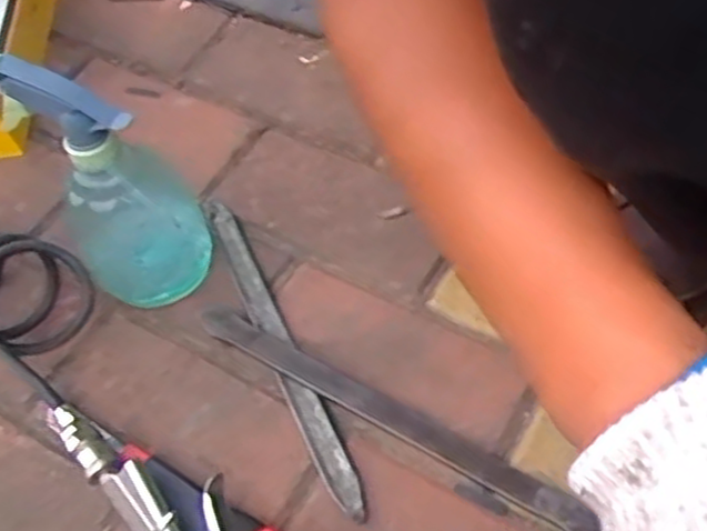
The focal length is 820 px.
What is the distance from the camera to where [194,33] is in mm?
771

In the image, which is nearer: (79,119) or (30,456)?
(79,119)

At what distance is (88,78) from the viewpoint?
2.492ft

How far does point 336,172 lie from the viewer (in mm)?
659

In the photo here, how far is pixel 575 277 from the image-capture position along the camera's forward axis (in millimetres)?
263

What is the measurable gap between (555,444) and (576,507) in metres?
0.047

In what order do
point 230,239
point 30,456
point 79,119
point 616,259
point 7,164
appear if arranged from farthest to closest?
point 7,164, point 230,239, point 30,456, point 79,119, point 616,259

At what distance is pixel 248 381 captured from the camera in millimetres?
562

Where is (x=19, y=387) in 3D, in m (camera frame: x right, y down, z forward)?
(-0.235, 0.086, 0.588)

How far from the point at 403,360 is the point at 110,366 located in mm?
206

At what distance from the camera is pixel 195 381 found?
568mm

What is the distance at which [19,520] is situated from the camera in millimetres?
534

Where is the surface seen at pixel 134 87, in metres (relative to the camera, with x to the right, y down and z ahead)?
(-0.196, -0.160, 0.746)

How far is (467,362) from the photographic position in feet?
1.806

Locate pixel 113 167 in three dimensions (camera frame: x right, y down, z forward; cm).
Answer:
(-15.1, -6.2, 52.4)

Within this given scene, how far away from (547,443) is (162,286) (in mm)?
288

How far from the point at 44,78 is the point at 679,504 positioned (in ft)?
1.339

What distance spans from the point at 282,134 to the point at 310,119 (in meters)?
0.026

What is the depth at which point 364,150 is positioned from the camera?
26.24 inches

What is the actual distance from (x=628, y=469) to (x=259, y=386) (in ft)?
1.171

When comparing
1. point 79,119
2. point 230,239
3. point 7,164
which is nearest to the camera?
point 79,119

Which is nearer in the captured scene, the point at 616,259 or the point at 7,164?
the point at 616,259

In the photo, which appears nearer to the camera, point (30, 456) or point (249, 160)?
point (30, 456)
